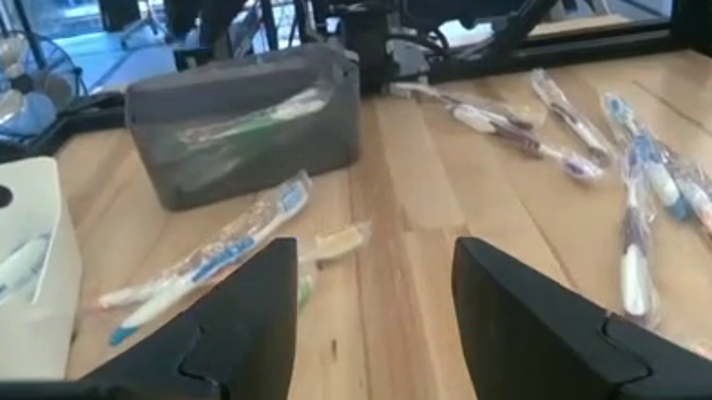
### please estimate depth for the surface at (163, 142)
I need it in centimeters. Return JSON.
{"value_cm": 46.2}

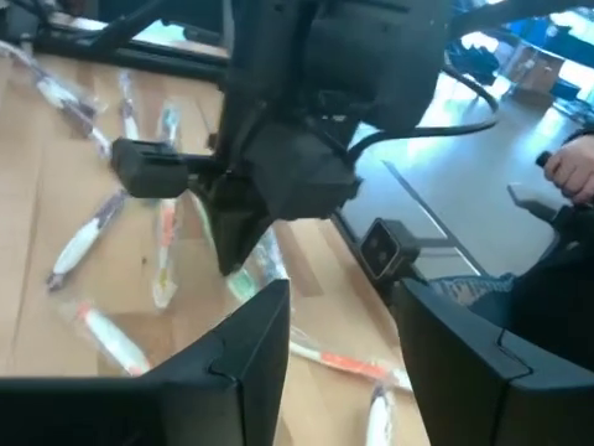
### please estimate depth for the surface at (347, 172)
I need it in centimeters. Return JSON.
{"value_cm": 24.9}

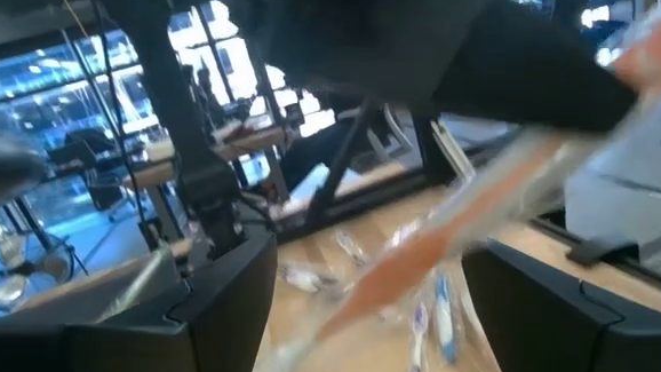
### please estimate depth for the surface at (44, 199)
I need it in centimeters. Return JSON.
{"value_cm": 365.0}

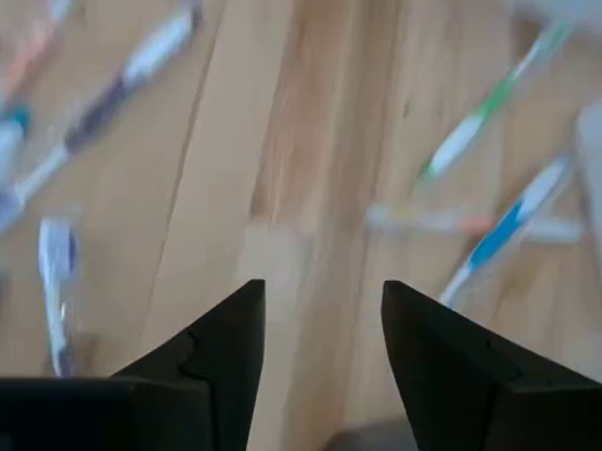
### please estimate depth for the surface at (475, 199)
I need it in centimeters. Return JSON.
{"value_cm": 29.3}

